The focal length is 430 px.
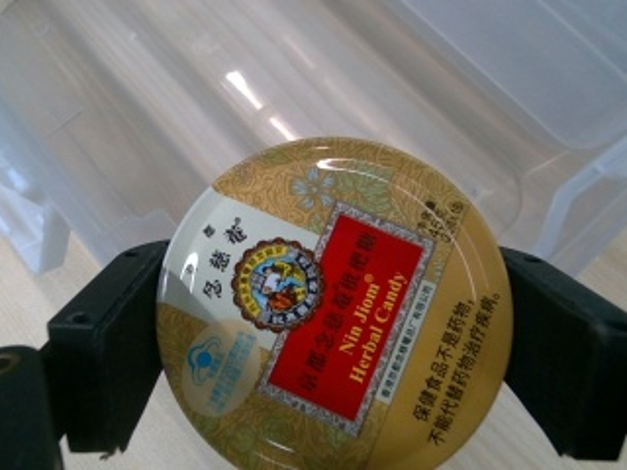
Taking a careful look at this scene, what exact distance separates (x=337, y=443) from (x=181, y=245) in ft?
0.137

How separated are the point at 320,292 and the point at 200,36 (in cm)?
24.1

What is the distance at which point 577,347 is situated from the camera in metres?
0.067

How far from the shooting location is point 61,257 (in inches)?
6.55

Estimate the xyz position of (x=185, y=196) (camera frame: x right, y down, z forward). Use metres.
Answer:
(-0.072, -0.021, 0.233)

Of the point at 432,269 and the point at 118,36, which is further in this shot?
the point at 118,36

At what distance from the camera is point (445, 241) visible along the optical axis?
7.2 centimetres

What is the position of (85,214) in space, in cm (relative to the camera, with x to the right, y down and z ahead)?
(-7.5, -0.7, 13.4)

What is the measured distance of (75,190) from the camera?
137 mm

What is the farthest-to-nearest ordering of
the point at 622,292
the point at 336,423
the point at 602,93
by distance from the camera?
the point at 602,93, the point at 622,292, the point at 336,423

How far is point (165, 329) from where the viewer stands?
0.072 m

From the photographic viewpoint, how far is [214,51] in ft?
0.840

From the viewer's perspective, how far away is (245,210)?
71 millimetres

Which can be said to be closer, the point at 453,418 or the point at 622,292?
the point at 453,418

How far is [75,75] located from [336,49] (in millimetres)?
159

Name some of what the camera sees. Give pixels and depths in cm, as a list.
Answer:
- round herbal candy tin [336, 298]: 7.0 cm

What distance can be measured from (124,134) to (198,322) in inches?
8.10

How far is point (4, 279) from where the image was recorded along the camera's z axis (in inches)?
8.46
